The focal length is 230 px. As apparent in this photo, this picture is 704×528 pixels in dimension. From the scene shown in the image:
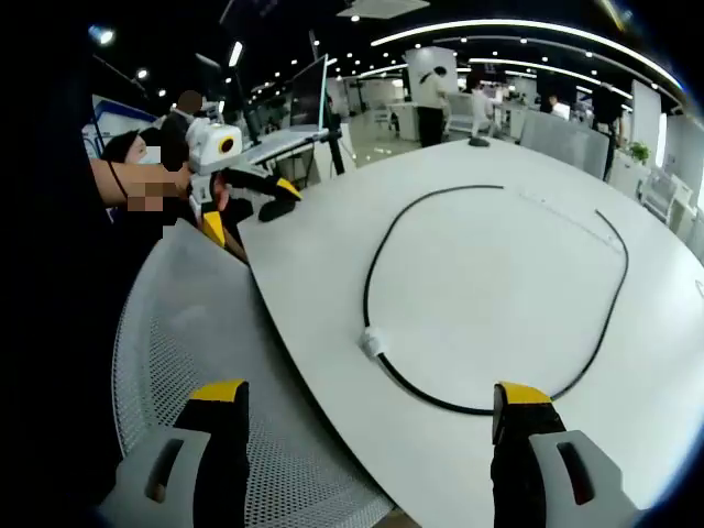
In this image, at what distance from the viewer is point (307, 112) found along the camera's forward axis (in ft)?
1.927

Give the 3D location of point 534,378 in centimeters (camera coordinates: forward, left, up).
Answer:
(17.4, -17.7, -10.9)

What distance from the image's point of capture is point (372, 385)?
8.35 inches

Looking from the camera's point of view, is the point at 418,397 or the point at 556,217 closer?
the point at 418,397

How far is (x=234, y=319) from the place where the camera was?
0.276 m

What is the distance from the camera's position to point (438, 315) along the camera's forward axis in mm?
260

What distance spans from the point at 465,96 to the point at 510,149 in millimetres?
2124

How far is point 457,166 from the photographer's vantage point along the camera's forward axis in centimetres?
60.4

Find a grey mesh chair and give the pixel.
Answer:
[186, 330]

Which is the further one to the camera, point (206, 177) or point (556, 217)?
point (556, 217)

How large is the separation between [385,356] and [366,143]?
447.3cm

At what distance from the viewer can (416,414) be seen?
183 mm

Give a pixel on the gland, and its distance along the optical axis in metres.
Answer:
[374, 343], 0.234 metres

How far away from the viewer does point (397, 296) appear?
0.291 meters

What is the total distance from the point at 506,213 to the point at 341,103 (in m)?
5.966

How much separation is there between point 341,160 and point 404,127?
11.949ft

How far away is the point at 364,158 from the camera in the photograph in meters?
3.200

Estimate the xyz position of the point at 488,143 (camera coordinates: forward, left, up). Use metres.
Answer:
(0.764, -0.533, 0.550)
